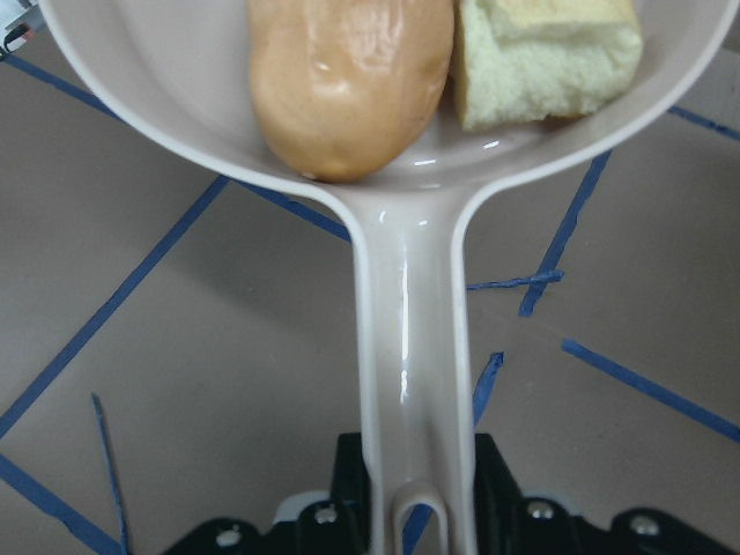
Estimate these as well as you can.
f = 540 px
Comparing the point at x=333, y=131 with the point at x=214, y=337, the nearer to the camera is the point at x=333, y=131.
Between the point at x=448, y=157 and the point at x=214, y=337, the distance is 220 mm.
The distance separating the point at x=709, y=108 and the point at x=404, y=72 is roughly 416 mm.
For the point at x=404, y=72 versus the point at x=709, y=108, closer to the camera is the point at x=404, y=72.
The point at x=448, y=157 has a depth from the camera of 184 mm.
